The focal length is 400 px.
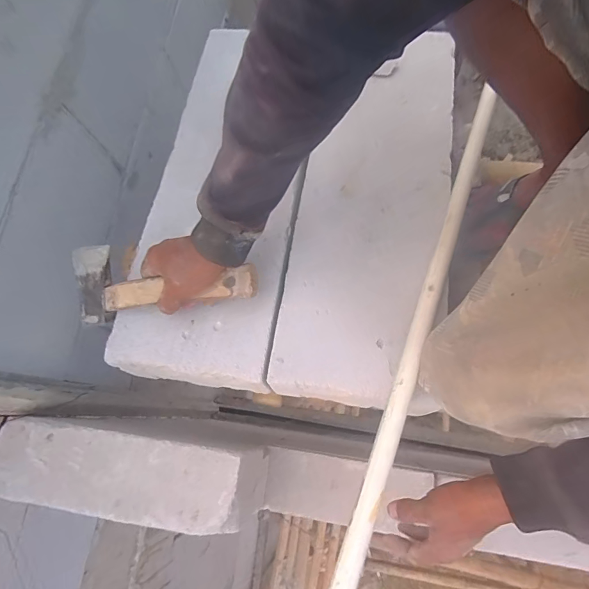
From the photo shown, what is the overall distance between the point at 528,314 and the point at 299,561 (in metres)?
2.085

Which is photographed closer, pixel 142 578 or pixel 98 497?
pixel 98 497

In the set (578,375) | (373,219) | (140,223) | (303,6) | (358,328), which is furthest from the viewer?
(140,223)

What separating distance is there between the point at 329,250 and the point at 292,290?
0.236 ft

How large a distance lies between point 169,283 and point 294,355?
0.160 metres

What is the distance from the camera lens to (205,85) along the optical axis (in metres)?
0.615

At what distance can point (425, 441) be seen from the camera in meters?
0.664

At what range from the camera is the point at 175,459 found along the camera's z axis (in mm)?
494

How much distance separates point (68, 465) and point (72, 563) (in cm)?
37.6

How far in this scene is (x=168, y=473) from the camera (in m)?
0.491

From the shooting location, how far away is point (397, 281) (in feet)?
1.567

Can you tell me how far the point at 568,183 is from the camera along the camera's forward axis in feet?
1.143

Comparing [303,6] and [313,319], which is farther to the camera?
[313,319]

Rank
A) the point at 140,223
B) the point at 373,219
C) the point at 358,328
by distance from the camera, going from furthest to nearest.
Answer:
the point at 140,223, the point at 373,219, the point at 358,328

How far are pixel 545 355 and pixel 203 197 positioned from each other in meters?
0.332

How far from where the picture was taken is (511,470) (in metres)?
0.378

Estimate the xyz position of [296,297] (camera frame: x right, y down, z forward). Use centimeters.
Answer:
(0.3, 0.4, 48.7)

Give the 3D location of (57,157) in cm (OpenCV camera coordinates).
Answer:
(-36.5, -21.2, 61.0)

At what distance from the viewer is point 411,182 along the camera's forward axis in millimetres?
532

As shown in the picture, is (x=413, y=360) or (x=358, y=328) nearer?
(x=413, y=360)

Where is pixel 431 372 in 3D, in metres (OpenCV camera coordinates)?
(0.134, 0.077, 0.387)

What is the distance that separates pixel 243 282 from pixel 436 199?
0.281m

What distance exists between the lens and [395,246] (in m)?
0.500
